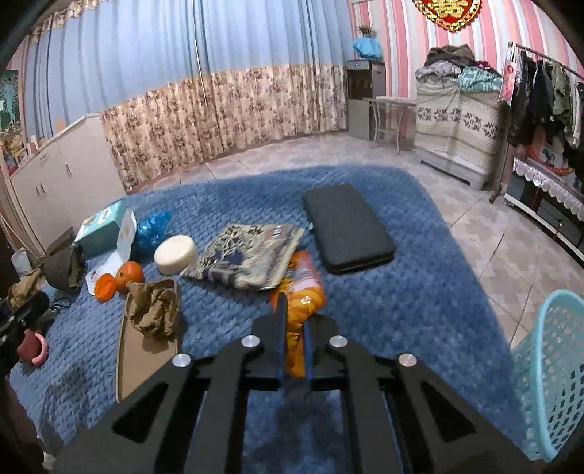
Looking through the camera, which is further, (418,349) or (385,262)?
(385,262)

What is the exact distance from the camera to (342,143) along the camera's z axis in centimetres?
232.2

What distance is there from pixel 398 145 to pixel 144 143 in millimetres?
2629

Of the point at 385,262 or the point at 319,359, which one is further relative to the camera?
the point at 385,262

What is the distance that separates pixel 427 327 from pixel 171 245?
30.1 cm

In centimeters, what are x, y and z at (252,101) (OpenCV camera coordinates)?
(-44.1, -149.5, 208.8)

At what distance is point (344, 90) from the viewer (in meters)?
2.359

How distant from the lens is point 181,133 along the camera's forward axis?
1.879m

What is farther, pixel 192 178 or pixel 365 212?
pixel 192 178

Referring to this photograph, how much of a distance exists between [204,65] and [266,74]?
0.693m

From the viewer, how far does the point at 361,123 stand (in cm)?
237.6

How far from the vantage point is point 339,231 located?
0.253 metres

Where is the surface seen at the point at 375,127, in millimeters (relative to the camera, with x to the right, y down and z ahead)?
(958, -1309, 2271)

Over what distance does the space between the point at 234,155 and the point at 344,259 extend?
239.4 cm

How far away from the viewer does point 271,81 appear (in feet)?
6.646

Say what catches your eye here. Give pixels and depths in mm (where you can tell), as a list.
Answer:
- light blue basket [555, 365]
- tan phone case [139, 357]: 157 mm
- orange snack wrapper [305, 281]: 119 mm
- patterned pouch [248, 253]: 239 mm
- orange fruit [130, 272]: 222 mm

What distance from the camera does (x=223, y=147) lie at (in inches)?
87.87

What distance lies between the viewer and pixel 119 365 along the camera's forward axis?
0.469 ft
